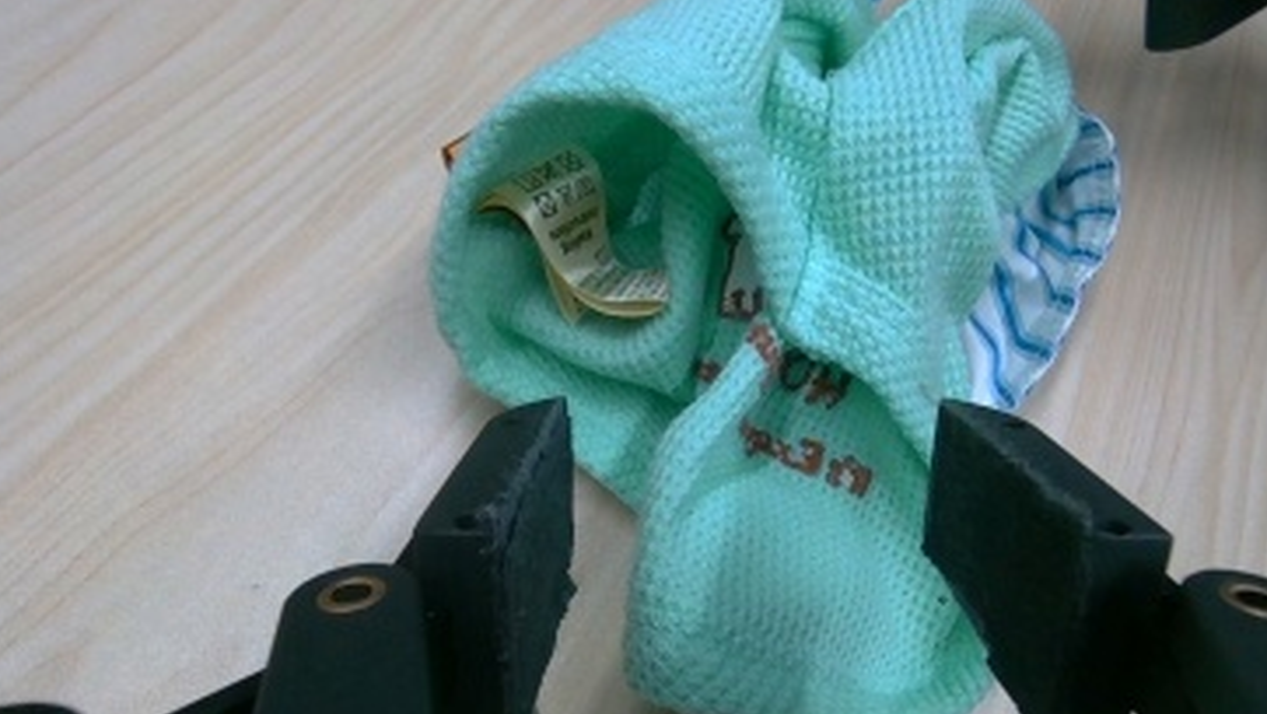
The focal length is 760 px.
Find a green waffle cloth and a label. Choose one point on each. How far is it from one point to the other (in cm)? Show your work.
Green waffle cloth: pixel (803, 124), depth: about 13.8 cm
Label: pixel (547, 194), depth: about 14.0 cm
Gap in the image plane: about 4.8 cm
Depth gap = 14.0 - 13.8 = 0.2 cm
Distance = sqrt(gap in the image plane^2 + depth gap^2) = sqrt(4.8^2 + 0.2^2) = 4.8 cm
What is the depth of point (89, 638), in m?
0.13
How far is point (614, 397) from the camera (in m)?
0.16
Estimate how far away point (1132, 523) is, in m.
0.07
